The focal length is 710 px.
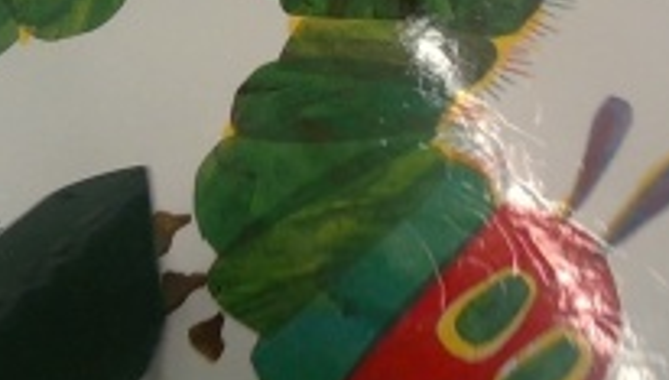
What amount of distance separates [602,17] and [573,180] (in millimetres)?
30

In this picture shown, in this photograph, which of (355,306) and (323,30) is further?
(323,30)

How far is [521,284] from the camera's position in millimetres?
95

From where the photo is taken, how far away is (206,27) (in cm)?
12.4

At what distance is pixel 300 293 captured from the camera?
10.1 centimetres

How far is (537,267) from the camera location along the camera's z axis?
0.312 feet

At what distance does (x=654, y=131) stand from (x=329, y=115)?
50 millimetres

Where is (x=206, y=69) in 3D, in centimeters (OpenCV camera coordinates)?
(-2.1, -2.0, 12.0)

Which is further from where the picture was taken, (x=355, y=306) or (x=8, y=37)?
(x=8, y=37)

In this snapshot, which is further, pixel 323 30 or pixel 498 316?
pixel 323 30

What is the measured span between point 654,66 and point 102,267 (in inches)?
3.28

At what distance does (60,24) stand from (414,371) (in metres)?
0.088

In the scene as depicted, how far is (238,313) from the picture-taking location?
102 mm

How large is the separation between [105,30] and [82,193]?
52 mm

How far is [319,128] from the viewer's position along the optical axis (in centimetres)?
11.1

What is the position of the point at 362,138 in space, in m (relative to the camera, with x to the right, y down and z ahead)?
(0.005, -0.008, 0.109)

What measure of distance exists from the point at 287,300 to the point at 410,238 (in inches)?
0.76

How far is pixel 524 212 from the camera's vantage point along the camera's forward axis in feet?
0.324

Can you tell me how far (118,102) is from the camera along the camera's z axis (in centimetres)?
12.1

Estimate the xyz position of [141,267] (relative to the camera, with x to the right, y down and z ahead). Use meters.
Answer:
(-0.022, 0.009, 0.085)

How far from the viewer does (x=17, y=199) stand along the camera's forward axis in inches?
4.61
